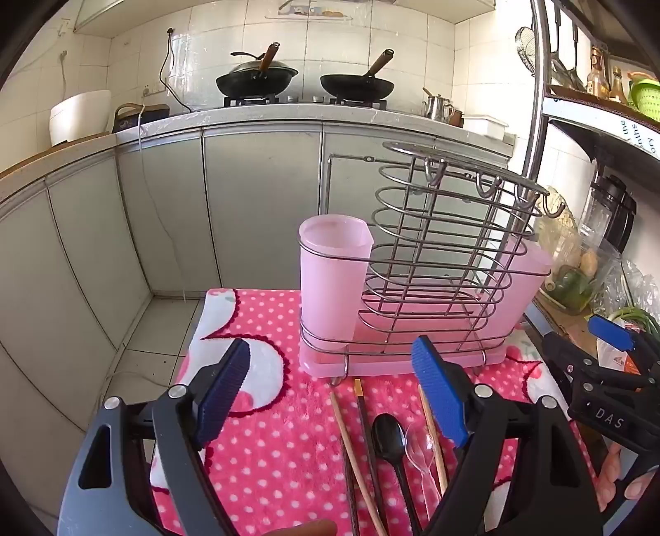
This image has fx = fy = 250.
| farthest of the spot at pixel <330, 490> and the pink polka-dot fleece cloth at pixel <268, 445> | pink polka-dot fleece cloth at pixel <268, 445> |
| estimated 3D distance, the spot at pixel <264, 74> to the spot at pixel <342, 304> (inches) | 35 |
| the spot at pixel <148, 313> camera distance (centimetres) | 92 |
